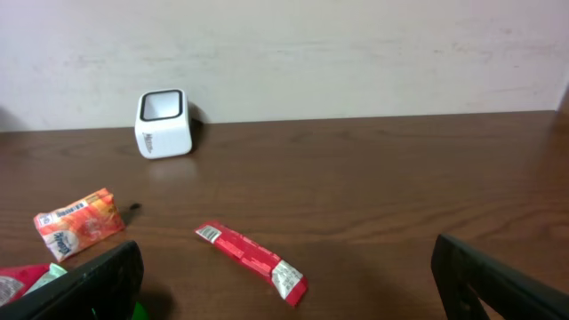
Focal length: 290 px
**Question:** Before I do anything, I need to know how wide the white barcode scanner is. (in m) Roughly is fine. Answer in a sentence.
**Answer:** A gripper closing on the white barcode scanner needs an opening of about 0.09m.

**Question:** Where along the depth axis is the red stick packet @ [232, 243], counting from the camera (m)? Roughly is fine. Answer in a sentence.
**Answer:** The range from the camera to the red stick packet @ [232, 243] is 0.30m.

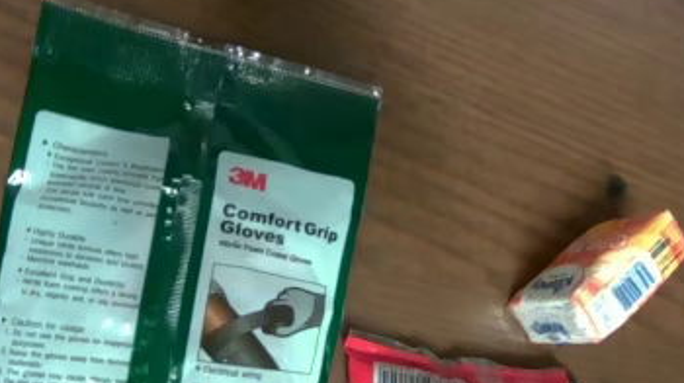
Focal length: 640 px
**Question:** Where along the depth axis is the green glove pack @ [186, 178], counting from the camera (m)? Roughly is fine. Answer in a sentence.
**Answer:** The range from the camera to the green glove pack @ [186, 178] is 0.25m.

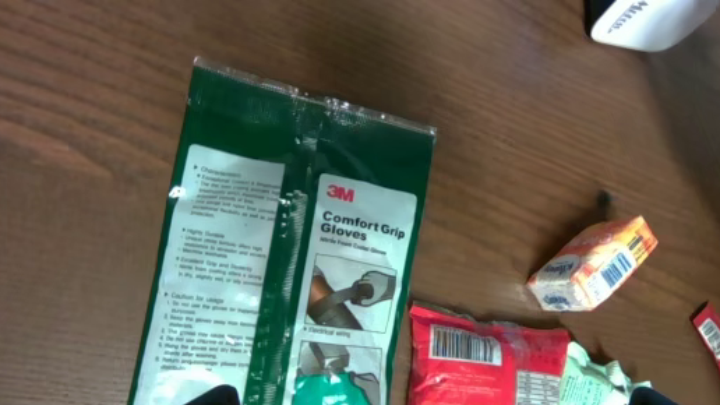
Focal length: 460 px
**Question:** Where along the depth axis is the green glove pack @ [300, 180], counting from the camera (m)? Roughly is fine. Answer in a sentence.
**Answer:** The range from the camera to the green glove pack @ [300, 180] is 0.25m.

